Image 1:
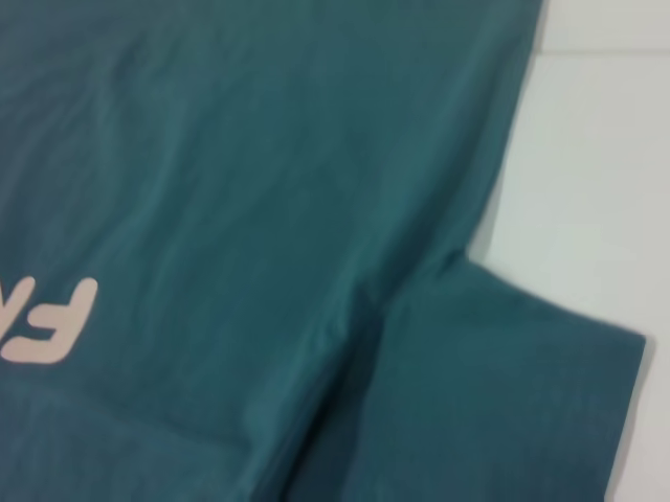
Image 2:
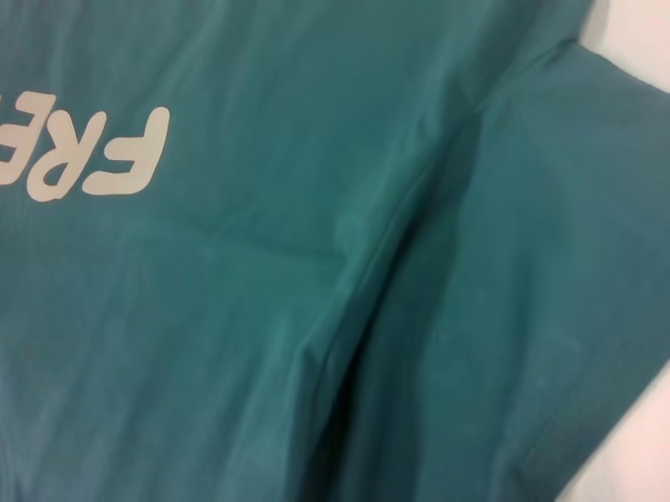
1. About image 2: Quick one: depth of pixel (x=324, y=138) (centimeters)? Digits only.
27.2
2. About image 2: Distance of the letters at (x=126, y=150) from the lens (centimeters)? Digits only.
30.5
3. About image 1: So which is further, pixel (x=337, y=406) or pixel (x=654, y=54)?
pixel (x=654, y=54)
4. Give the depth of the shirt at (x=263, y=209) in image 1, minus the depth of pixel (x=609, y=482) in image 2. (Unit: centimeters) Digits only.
13.3
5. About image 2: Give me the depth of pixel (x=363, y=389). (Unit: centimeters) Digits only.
22.5
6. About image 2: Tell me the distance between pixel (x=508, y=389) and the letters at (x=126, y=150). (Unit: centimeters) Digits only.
20.7
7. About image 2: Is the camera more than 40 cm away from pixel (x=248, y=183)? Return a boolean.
false
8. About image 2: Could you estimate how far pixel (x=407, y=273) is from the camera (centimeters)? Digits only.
23.7
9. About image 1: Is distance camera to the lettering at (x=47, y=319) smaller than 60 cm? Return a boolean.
true
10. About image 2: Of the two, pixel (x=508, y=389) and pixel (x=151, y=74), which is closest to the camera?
pixel (x=508, y=389)
